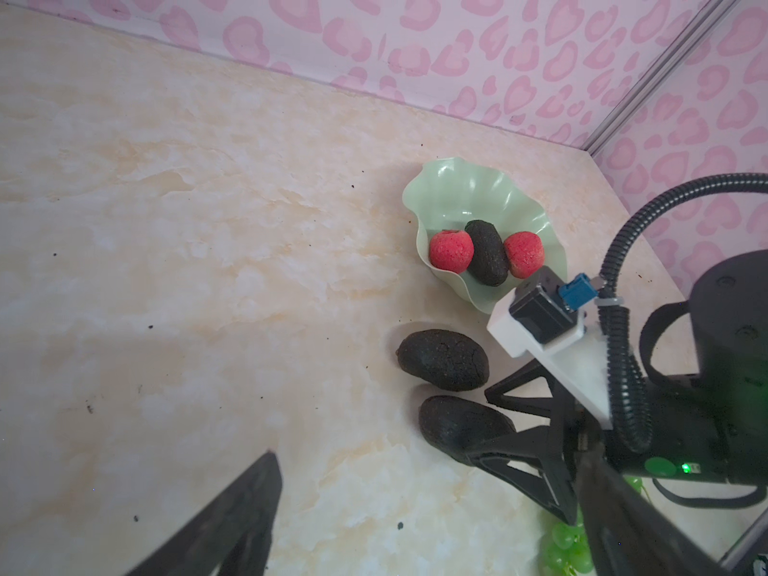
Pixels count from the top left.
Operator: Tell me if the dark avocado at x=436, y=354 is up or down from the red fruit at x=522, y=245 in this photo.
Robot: down
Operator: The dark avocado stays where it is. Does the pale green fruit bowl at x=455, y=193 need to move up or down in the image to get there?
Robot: down
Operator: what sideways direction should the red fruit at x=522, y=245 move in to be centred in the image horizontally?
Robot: left
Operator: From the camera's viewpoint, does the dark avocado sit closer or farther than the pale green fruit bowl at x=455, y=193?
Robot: closer
